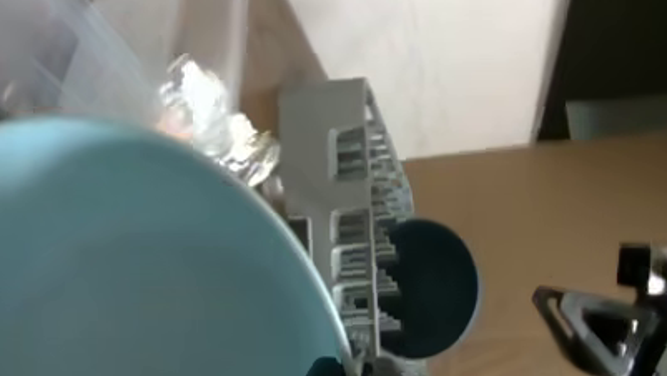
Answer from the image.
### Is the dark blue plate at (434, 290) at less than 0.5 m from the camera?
no

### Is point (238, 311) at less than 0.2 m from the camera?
yes

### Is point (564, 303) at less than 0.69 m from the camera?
yes

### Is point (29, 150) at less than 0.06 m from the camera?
no

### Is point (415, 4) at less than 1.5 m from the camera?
yes

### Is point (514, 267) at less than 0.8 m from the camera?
no

